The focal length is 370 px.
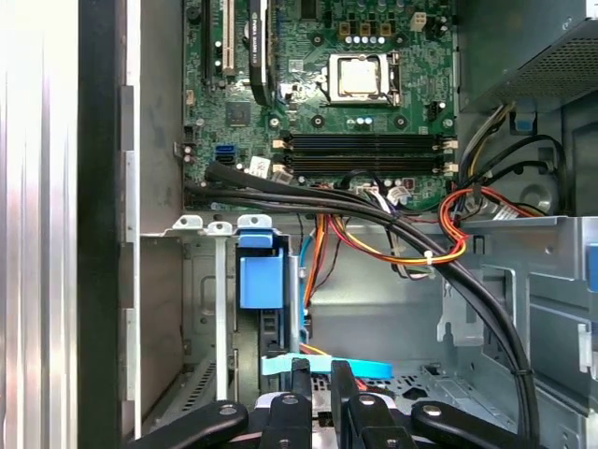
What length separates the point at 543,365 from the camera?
0.727 ft

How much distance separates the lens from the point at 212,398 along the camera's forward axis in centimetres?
24.9

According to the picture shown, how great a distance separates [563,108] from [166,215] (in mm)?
372

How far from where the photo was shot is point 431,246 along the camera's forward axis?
0.259 meters

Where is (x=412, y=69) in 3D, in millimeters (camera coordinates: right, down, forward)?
(104, -145, 336)

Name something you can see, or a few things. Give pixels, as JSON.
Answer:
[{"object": "light-blue cable", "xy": [327, 368]}]

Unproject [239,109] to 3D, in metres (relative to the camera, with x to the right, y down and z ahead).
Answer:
(-0.053, -0.106, 0.331)

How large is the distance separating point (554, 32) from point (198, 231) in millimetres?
239

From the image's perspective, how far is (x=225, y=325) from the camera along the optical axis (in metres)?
0.193

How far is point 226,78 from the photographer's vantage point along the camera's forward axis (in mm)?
332

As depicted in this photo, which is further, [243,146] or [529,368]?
[243,146]

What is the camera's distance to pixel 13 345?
34.1cm

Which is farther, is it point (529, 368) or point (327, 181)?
point (327, 181)

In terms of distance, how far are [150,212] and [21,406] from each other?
251mm

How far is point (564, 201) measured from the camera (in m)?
0.335

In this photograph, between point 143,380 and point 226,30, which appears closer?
point 143,380

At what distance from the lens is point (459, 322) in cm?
29.1

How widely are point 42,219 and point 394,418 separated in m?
0.364
